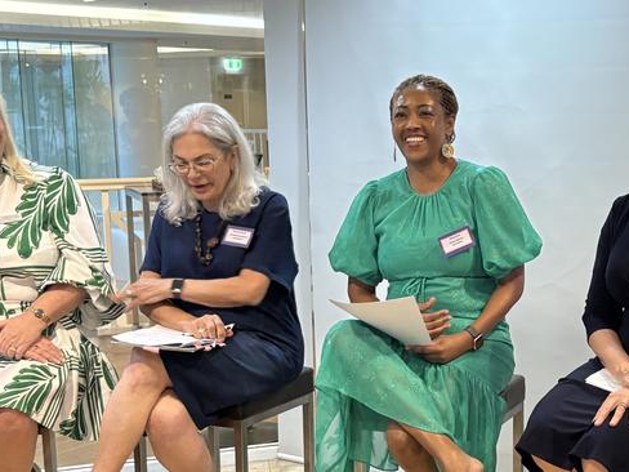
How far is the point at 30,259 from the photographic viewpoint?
2548 mm

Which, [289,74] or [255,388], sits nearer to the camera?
[255,388]

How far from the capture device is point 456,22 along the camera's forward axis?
10.4 feet

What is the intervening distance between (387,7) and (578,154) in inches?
36.2

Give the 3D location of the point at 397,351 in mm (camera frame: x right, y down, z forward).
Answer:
(237, 329, 2382)

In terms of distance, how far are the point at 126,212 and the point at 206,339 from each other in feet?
4.45

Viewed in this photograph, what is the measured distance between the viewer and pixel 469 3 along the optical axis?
315cm

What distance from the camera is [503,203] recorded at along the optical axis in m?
2.43

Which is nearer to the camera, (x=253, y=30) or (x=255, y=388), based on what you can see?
(x=255, y=388)

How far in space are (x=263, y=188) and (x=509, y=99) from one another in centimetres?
106

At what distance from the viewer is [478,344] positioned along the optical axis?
240 centimetres

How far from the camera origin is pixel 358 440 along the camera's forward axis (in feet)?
7.79

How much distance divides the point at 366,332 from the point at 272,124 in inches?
52.7

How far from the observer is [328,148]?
11.0ft

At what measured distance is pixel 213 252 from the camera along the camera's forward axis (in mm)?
2583

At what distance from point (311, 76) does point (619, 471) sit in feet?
6.52

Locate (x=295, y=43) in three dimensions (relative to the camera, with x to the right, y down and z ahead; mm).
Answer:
(-74, -766, 3332)

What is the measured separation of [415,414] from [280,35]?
1765mm

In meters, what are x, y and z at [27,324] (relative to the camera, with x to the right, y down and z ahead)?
(-0.84, 0.26, 2.48)

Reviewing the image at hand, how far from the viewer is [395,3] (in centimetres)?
323

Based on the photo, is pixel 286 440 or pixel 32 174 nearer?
pixel 32 174
